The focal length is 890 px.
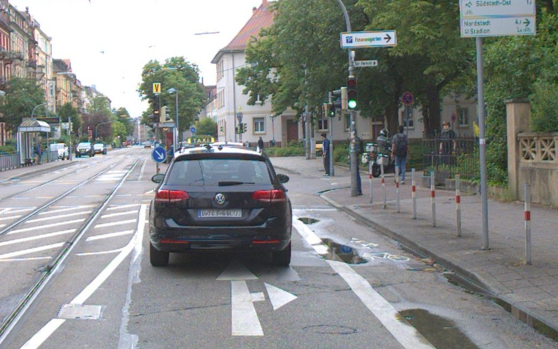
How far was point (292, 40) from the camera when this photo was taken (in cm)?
4380

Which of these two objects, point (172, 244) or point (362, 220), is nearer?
point (172, 244)

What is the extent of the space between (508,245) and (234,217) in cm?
432

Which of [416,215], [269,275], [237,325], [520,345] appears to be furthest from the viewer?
[416,215]

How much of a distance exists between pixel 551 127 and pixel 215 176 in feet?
31.1

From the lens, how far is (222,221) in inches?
396

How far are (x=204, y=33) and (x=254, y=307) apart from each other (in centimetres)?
5059

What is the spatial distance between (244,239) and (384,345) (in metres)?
3.27

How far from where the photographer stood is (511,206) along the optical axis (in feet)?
58.3

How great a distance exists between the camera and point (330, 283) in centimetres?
1015

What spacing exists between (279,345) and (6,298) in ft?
10.7

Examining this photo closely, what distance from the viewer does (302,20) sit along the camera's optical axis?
43079 millimetres

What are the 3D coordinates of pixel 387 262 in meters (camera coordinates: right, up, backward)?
(1.43, -1.11, -11.92)

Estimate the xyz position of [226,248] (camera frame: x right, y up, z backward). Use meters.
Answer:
(-0.61, -0.81, -10.17)

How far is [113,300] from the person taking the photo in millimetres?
8886

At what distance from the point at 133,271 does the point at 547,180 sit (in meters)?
9.72

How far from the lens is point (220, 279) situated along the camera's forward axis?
33.7ft

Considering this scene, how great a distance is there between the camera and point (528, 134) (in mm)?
18451

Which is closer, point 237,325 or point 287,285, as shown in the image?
point 237,325

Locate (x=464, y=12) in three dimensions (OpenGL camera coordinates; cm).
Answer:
(250, 208, -1207)

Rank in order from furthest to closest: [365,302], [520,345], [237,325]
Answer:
[365,302] > [237,325] > [520,345]

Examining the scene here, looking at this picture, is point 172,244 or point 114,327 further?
point 172,244

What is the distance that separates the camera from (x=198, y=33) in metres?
57.9
